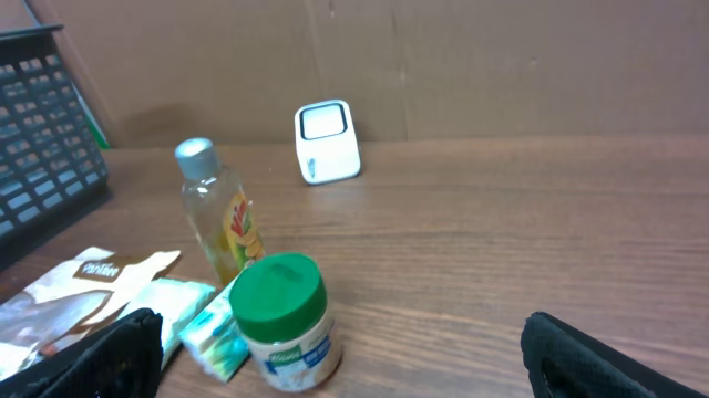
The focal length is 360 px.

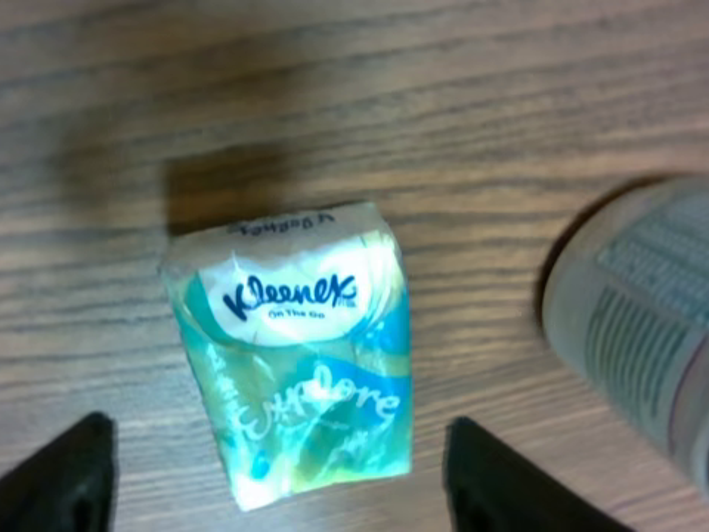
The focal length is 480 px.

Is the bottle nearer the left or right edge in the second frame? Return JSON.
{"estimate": "right"}
